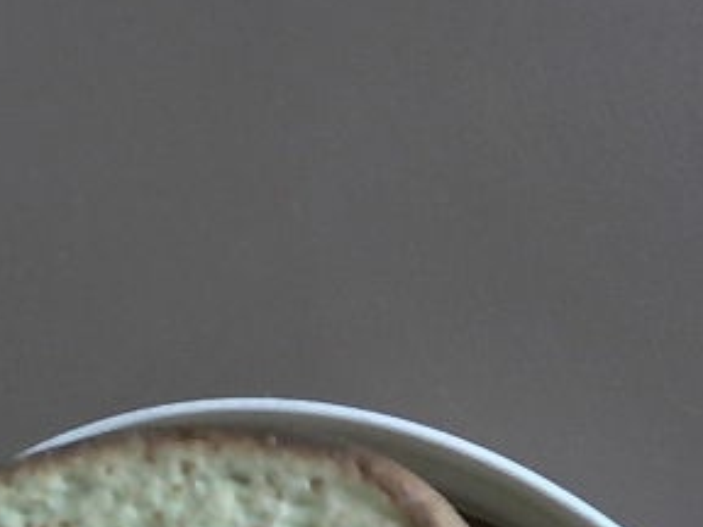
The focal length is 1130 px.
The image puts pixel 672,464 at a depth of 19.9 cm.
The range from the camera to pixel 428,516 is 17.2 cm.
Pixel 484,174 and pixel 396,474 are 6.5 cm apart.
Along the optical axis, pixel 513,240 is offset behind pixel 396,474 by 3.6 cm.
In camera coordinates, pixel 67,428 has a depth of 23.1 cm.
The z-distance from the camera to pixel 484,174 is 21.4 cm.
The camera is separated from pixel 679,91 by 20.6 cm.
